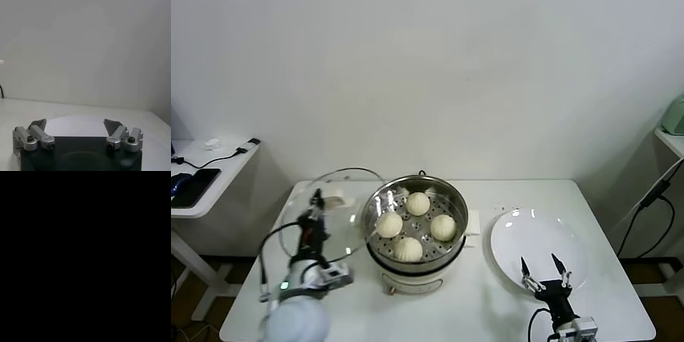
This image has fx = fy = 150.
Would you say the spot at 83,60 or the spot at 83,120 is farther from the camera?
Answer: The spot at 83,60 lies farther out.
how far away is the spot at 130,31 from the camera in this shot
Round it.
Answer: It's about 58 centimeters away.
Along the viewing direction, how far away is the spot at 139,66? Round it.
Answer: Somewhere near 62 centimeters.
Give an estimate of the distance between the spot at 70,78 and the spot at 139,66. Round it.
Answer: I'd say 28 centimeters.
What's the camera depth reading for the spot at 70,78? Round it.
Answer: Roughly 62 centimeters from the viewpoint.
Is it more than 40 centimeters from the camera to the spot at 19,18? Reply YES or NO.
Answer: YES
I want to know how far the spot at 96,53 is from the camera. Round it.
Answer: About 60 centimeters from the camera.
